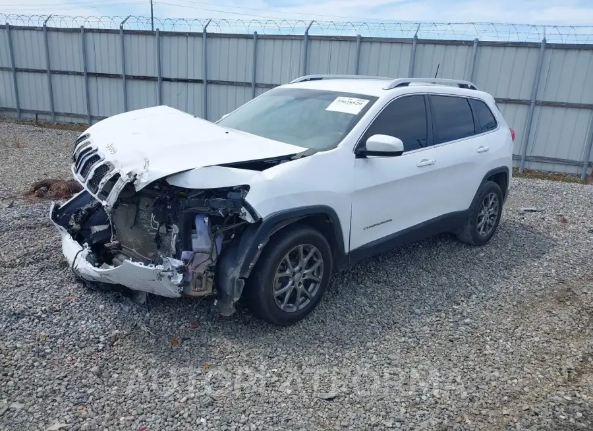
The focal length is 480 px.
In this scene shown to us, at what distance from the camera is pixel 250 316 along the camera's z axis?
4.04m

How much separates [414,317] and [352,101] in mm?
2048

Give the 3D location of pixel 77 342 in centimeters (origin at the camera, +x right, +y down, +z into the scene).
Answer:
(-160, 93, 354)

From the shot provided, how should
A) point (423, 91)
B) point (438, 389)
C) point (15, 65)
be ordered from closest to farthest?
point (438, 389), point (423, 91), point (15, 65)

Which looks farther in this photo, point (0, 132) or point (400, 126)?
point (0, 132)

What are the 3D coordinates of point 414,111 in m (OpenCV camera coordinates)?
(1.16, -1.03, 4.77)

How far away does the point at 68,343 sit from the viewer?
3.52m

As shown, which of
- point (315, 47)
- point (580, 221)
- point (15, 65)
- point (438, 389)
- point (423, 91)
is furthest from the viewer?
point (15, 65)

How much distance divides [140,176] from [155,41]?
40.4 ft

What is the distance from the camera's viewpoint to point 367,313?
14.0ft

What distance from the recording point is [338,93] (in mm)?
4707

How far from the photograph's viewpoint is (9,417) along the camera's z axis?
2.83 m

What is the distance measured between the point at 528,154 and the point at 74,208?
10.6 m

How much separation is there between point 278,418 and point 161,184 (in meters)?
1.77

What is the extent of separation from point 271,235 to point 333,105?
157 centimetres

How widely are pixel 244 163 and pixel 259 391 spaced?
1.61 metres

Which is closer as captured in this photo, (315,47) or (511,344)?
(511,344)

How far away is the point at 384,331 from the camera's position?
13.1 feet

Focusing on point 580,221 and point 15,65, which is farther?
point 15,65

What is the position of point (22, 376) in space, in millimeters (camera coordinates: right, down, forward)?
(-1790, 1053, 3160)

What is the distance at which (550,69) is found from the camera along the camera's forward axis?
11016 millimetres

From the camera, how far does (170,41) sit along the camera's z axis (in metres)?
14.1

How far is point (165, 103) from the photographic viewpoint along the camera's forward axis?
568 inches
